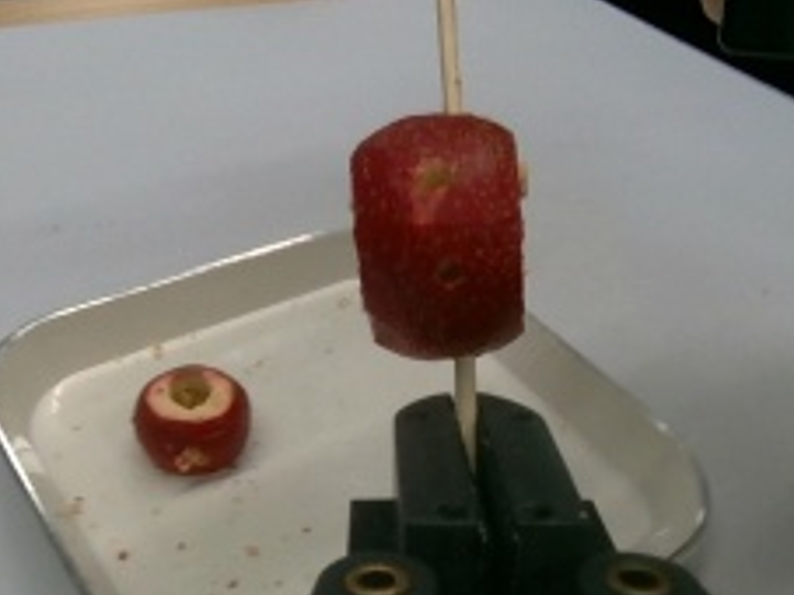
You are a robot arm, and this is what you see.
(1) Which way should the tray @ (197, 554) slide to reach the nearer side edge of the photo, right or left?
Solution: left
(2) After a top-bottom mirror of this image, would the small cored fruit @ (190, 411) sit in the left or right half?
Solution: left
(3) Should a rope on the small cored fruit @ (190, 411) be pulled leftwards to centre it in the frame?
Solution: no
